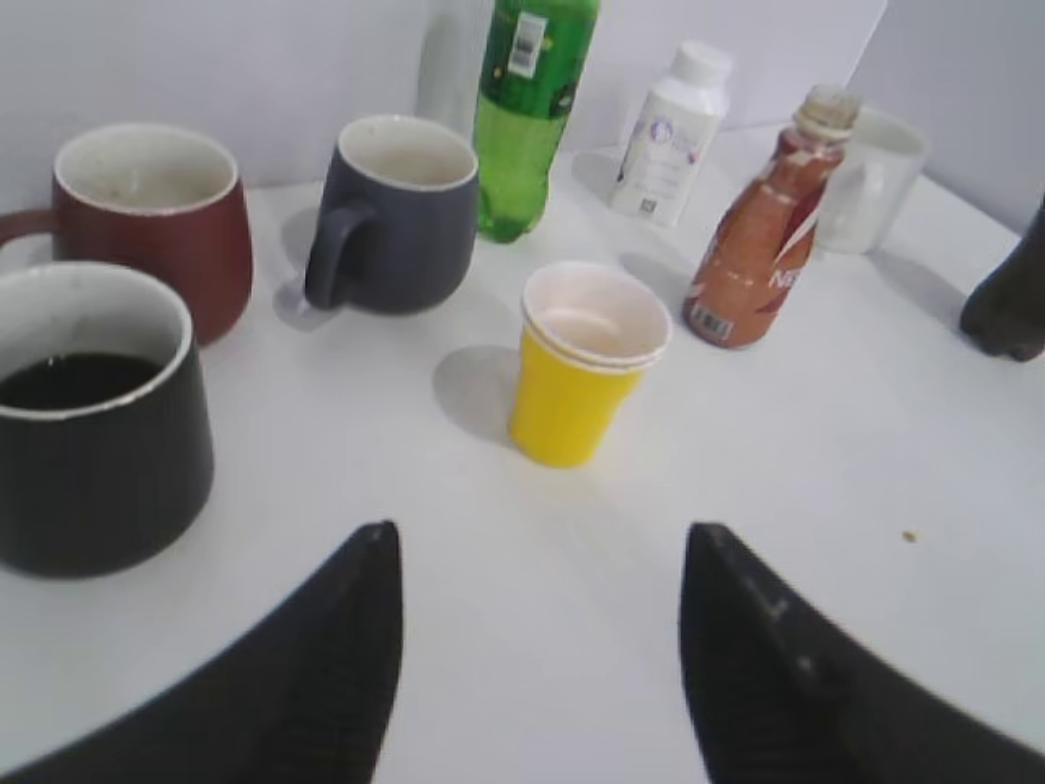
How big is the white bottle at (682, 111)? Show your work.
Real size ≈ 12.5 cm
Opposite edges: (638, 216), (710, 48)
Size in the image = √((710 − 638)² + (216 − 48)²) = 183 px
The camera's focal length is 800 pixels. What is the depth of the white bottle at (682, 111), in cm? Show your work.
Depth = focal length × real size ÷ size in the image = 800 × 12.5 ÷ 183 = 54.6 cm
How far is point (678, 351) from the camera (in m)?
0.489
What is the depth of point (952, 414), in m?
0.511
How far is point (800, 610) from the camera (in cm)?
9.1
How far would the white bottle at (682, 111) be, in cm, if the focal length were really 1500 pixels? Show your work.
Depth = focal length × real size ÷ size in the image = 1500 × 12.5 ÷ 183 = 102.5 cm
